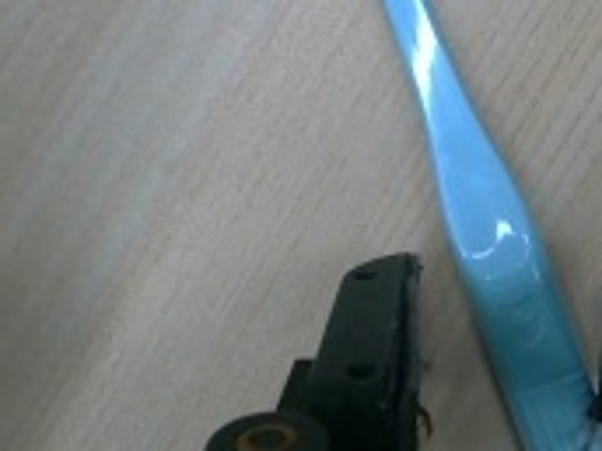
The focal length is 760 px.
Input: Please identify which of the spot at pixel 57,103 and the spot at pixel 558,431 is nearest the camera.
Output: Of the spot at pixel 558,431 and the spot at pixel 57,103, the one nearer the lens is the spot at pixel 558,431.
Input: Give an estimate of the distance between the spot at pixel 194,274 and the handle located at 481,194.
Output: Measured in 3D, the distance from the spot at pixel 194,274 to the handle located at 481,194 is 45 millimeters.
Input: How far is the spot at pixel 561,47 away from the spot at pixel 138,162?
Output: The distance separating the spot at pixel 561,47 and the spot at pixel 138,162 is roughly 65 millimeters.
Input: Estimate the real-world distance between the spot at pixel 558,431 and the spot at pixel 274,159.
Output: The spot at pixel 558,431 and the spot at pixel 274,159 sit about 56 millimeters from each other.
